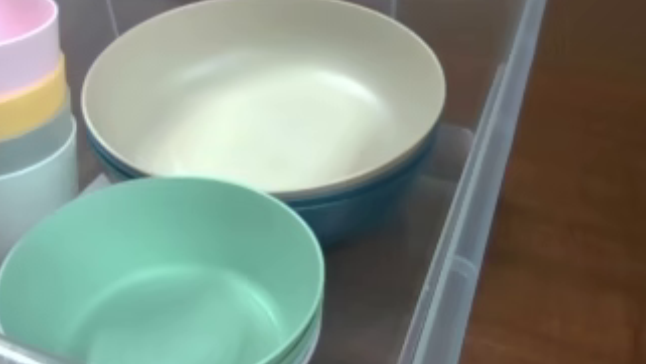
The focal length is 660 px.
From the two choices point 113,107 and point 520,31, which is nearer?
point 520,31

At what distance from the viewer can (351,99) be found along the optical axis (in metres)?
0.422

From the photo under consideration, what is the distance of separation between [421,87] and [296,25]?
0.348 feet

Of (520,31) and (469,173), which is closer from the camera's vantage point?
(469,173)

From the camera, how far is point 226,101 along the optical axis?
42.8 centimetres

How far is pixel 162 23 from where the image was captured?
41.7cm

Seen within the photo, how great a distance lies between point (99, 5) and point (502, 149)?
297 mm

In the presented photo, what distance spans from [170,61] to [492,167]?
26.8cm

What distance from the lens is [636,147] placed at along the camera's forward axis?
48.4 centimetres

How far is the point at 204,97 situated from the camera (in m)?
0.426

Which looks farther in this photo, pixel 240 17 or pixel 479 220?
pixel 240 17

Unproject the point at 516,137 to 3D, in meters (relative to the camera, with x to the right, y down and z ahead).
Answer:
(0.141, -0.032, 0.484)

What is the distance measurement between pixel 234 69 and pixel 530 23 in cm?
20.1

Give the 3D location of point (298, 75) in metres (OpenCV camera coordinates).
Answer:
(-0.016, -0.070, 0.439)

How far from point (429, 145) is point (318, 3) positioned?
154mm

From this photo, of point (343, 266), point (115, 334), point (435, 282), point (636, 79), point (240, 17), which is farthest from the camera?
point (636, 79)

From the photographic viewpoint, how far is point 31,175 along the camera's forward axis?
0.258 m

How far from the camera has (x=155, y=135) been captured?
39.4cm

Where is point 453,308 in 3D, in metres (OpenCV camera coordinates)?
(0.032, 0.031, 0.159)

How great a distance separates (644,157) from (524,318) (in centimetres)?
20.9

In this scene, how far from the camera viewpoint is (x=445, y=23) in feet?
1.432

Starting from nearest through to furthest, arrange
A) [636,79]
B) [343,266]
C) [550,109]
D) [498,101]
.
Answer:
[498,101] < [343,266] < [550,109] < [636,79]

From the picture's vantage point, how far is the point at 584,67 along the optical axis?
0.584 meters
